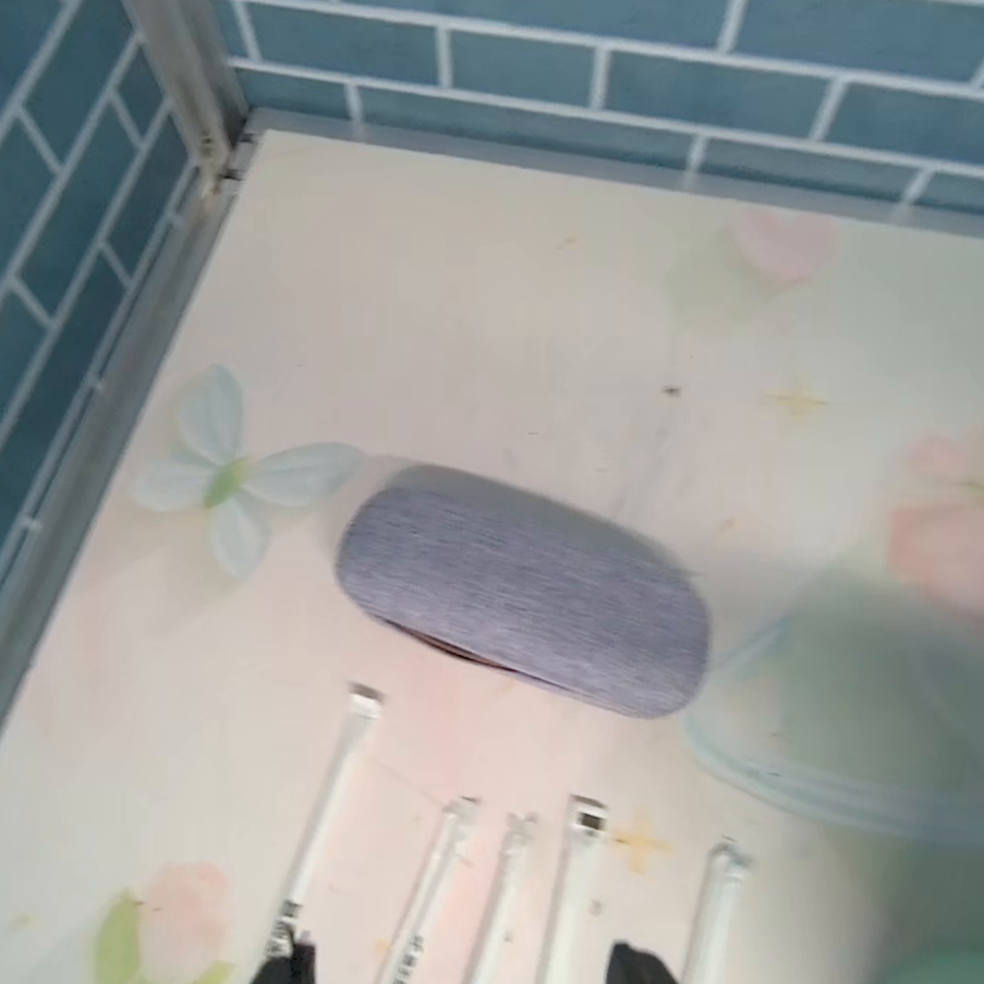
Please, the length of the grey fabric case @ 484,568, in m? 0.159 m
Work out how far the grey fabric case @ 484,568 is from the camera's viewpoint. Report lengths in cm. 30.8 cm
